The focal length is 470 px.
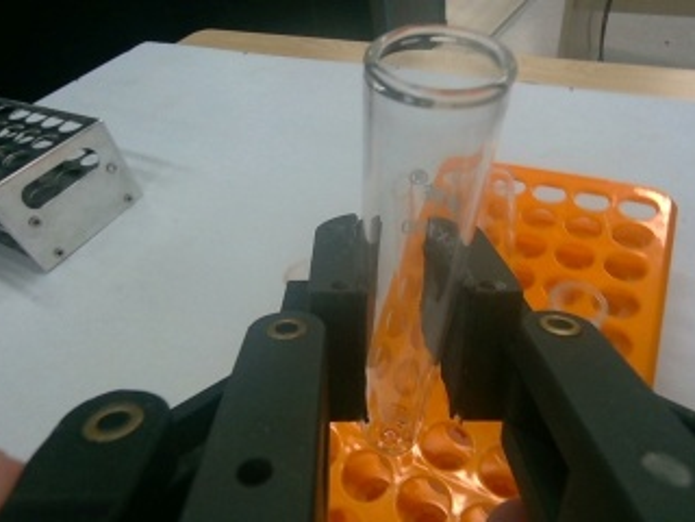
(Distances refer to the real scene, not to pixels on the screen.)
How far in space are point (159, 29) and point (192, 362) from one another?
3.368ft

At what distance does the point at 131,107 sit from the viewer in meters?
0.543

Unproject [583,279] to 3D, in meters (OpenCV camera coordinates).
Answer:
(0.109, 0.009, 0.215)

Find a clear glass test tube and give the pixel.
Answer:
(426, 183)

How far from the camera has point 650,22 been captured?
1911mm

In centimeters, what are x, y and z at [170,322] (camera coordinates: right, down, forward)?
(-11.3, 4.0, 30.4)

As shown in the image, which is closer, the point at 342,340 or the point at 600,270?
the point at 342,340

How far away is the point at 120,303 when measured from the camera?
1.064 feet

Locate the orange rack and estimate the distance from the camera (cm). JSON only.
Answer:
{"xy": [598, 244], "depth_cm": 22.8}

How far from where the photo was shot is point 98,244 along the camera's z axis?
0.373 m

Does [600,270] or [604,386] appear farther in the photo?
[600,270]

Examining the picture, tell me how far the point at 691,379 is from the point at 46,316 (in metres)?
0.388

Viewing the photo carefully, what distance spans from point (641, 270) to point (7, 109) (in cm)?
48.5

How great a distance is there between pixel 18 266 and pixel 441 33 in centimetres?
40.5

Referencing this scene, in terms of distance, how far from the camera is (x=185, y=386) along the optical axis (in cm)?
26.9

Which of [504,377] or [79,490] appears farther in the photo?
[504,377]

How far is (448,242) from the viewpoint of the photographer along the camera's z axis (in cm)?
7.6

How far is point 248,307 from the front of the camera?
30.2cm

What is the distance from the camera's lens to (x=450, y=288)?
8.2cm
